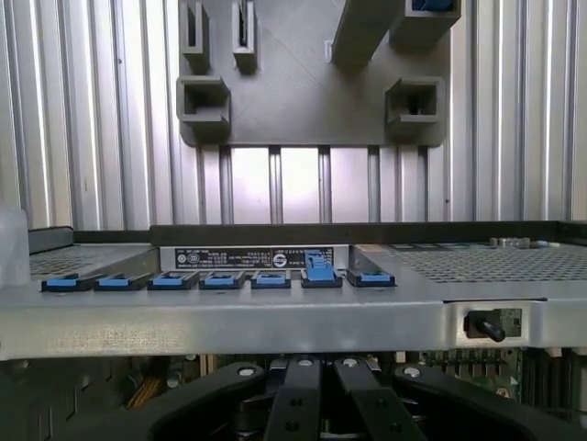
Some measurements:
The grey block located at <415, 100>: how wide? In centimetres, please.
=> 4.2 centimetres
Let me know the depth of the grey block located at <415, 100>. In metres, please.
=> 0.262 metres
